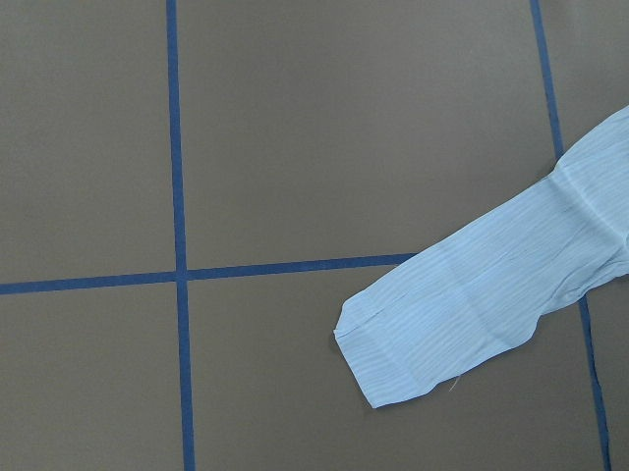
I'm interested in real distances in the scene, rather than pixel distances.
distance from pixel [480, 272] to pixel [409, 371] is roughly 122 millimetres
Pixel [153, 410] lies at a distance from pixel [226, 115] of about 292 millimetres.
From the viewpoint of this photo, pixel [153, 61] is 466 millimetres away.
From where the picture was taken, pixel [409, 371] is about 439 millimetres away.
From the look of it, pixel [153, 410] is 417 millimetres from the camera.
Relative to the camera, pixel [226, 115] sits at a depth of 464 millimetres.
